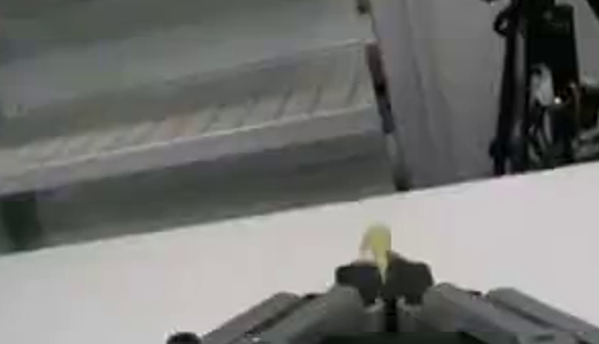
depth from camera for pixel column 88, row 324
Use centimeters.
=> 48.6 centimeters from the camera.
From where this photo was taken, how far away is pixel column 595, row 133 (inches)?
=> That's 37.2 inches.
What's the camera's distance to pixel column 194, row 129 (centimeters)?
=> About 111.3 centimeters from the camera.
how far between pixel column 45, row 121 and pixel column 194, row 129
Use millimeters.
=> Straight line: 460 millimeters.
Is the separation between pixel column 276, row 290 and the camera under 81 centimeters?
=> yes
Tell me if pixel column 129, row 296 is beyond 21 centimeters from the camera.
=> yes
